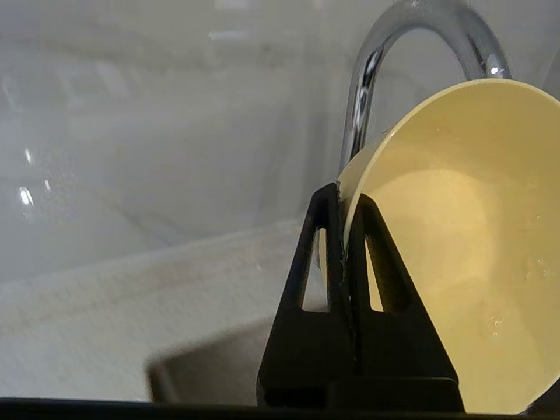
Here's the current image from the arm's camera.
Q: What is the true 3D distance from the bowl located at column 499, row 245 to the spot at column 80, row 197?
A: Approx. 39.1 centimeters.
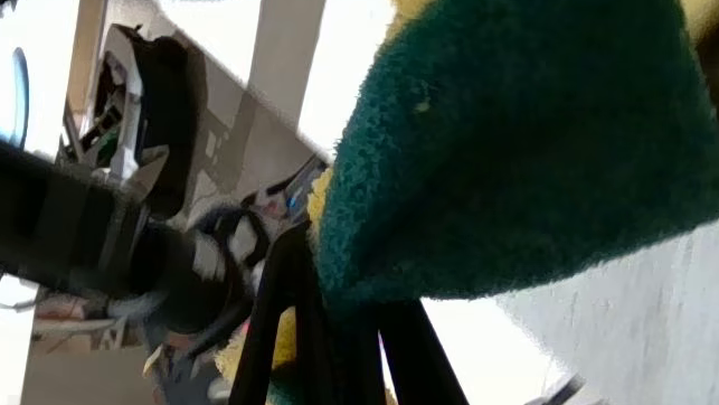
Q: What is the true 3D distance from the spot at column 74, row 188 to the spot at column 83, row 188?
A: Approx. 0.6 centimeters.
